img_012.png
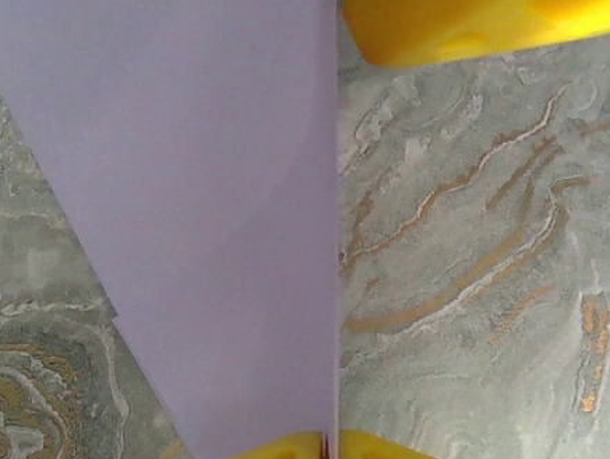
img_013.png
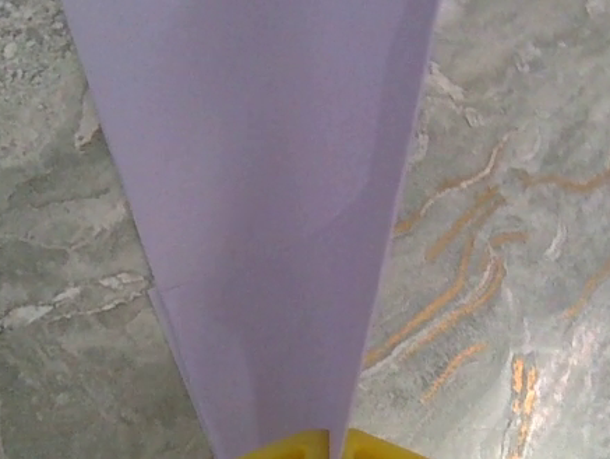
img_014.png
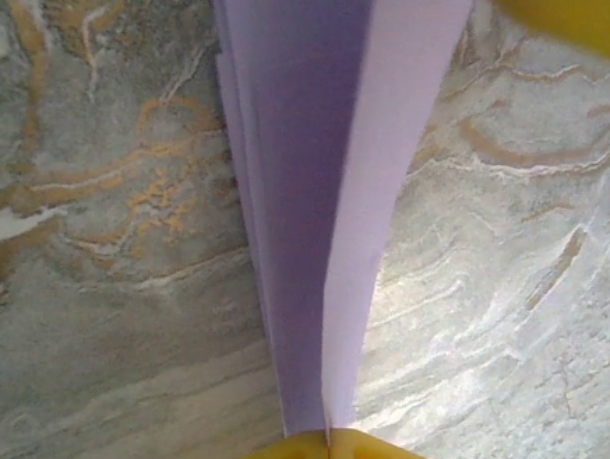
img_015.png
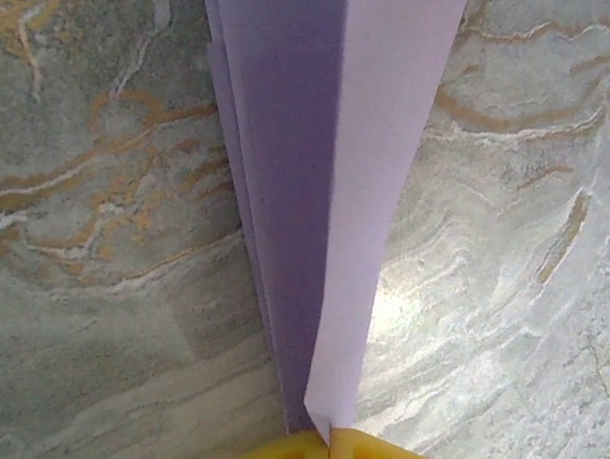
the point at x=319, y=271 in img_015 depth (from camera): 3.2 inches.
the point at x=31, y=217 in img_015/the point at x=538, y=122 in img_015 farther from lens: The point at x=538, y=122 in img_015.
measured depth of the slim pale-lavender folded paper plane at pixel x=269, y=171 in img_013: 4.4 inches.
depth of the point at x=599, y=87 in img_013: 4.9 inches.
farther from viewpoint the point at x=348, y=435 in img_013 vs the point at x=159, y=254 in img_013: The point at x=159, y=254 in img_013.
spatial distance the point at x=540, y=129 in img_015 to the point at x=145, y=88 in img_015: 3.2 inches.
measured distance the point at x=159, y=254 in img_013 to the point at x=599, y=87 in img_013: 4.1 inches.
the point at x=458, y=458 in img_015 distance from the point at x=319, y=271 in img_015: 2.4 inches.
